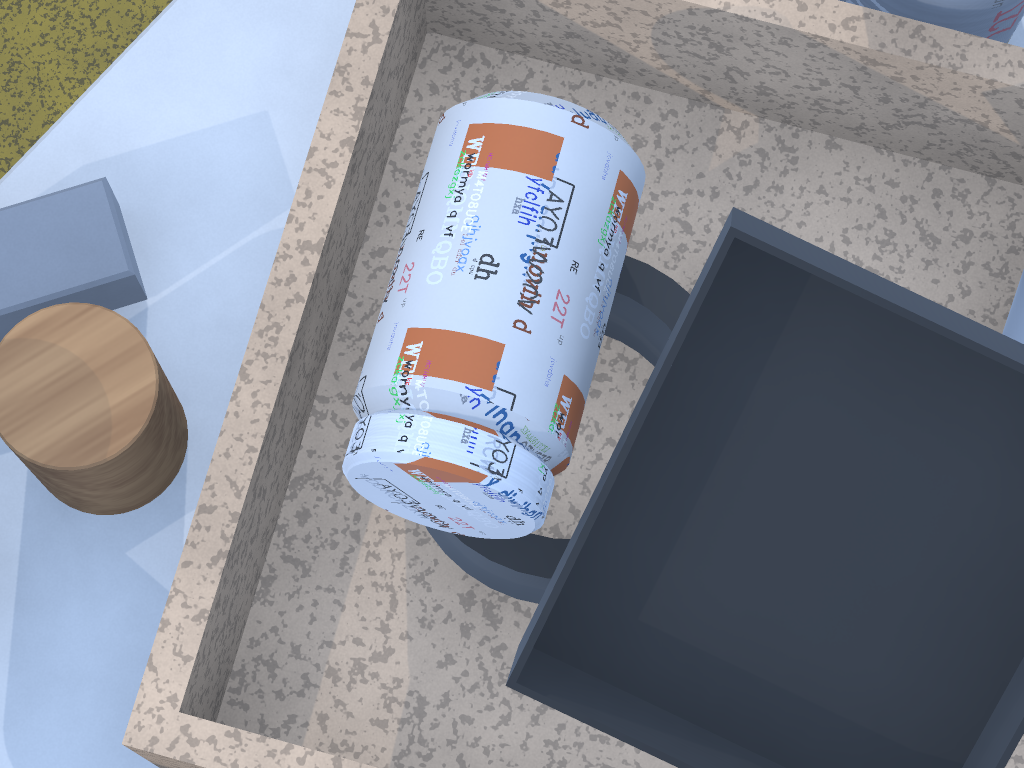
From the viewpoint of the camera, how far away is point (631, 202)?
0.63m

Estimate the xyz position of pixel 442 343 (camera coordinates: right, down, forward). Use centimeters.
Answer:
(-1.8, -1.1, 59.6)

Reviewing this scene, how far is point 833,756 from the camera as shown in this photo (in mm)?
647

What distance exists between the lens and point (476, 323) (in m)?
0.60

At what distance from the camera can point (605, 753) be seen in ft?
2.24

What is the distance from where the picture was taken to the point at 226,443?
2.073 feet

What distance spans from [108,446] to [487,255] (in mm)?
124

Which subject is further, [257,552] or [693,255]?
[693,255]

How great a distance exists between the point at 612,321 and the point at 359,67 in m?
0.11

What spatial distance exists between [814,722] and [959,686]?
0.04m

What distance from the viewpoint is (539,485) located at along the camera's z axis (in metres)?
0.60

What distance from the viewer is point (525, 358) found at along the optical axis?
1.960ft

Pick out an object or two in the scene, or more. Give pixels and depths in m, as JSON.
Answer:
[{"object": "cylinder", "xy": [90, 408], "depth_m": 0.643}]

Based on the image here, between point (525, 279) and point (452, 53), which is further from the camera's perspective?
point (452, 53)

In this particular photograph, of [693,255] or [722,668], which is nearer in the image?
[722,668]

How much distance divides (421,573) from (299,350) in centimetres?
8.6

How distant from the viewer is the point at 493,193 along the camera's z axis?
61.2 centimetres

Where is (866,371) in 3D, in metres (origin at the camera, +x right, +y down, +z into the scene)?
(0.096, -0.003, 0.621)
